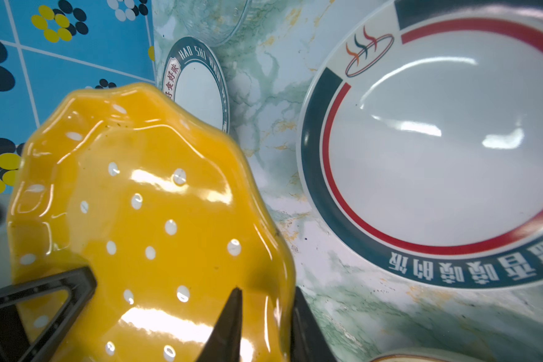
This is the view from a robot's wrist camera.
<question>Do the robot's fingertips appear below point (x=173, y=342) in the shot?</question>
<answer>no</answer>
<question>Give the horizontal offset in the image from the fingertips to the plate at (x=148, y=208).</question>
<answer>6.7 cm left</answer>
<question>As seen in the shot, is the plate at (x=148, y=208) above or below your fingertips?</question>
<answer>above</answer>
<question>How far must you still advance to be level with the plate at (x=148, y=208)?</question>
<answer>about 4.2 cm</answer>
